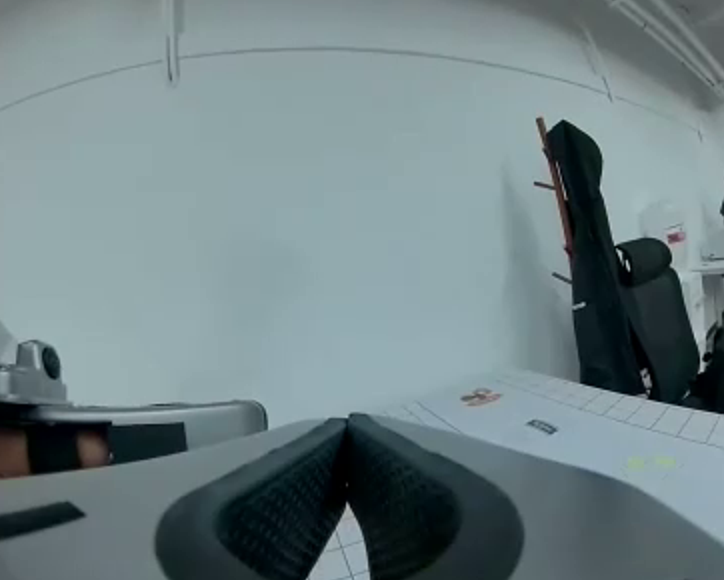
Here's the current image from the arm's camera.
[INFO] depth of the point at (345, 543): 45.8 cm
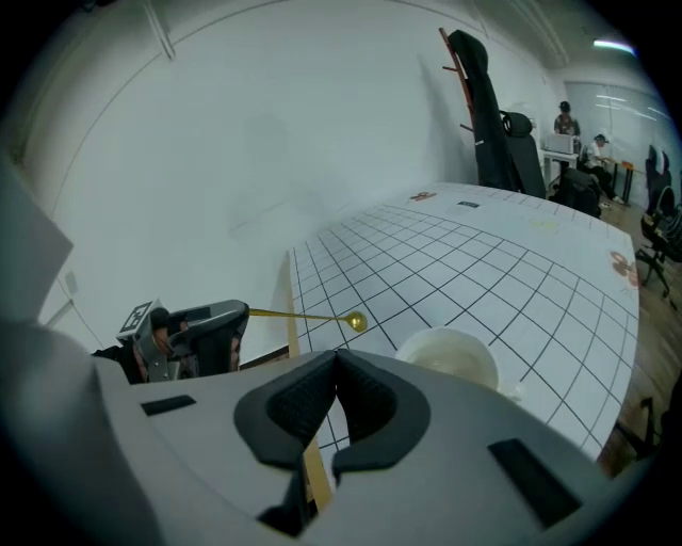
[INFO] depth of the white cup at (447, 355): 13.7 cm
